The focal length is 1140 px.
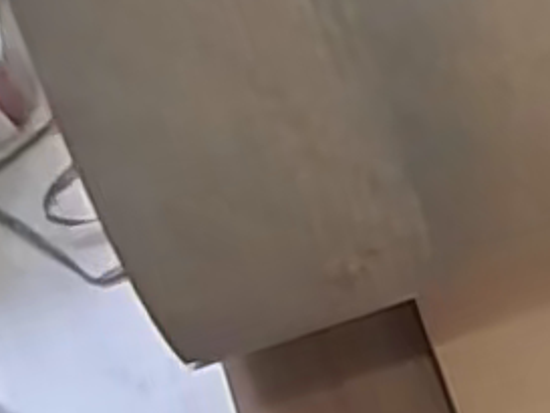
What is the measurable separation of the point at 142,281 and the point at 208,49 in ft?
0.322

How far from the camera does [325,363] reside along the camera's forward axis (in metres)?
0.666

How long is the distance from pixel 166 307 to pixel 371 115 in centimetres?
11.2

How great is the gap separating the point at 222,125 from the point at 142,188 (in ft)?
0.129

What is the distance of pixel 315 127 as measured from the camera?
402 mm

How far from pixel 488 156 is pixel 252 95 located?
3.67 inches

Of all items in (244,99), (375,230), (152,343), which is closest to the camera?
(244,99)

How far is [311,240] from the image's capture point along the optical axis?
1.425 feet

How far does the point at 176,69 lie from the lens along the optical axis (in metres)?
0.391

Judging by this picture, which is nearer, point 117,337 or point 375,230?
point 375,230

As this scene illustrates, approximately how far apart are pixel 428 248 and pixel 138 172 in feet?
0.400

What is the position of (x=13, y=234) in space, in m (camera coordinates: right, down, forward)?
(-0.341, 0.038, 1.546)

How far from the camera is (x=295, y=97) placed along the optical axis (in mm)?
395

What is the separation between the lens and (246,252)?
0.432 meters

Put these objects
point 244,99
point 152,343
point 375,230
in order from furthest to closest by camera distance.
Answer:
point 152,343, point 375,230, point 244,99

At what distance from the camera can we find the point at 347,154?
411 mm

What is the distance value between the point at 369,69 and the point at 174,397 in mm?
1132

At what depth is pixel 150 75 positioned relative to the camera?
0.394 meters

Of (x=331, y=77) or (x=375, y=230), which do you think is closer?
(x=331, y=77)

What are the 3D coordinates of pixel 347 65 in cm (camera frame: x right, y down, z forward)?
(2.5, -4.8, 39.3)

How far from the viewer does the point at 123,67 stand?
0.394 meters

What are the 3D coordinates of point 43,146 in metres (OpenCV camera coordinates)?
(-0.298, -0.078, 1.532)
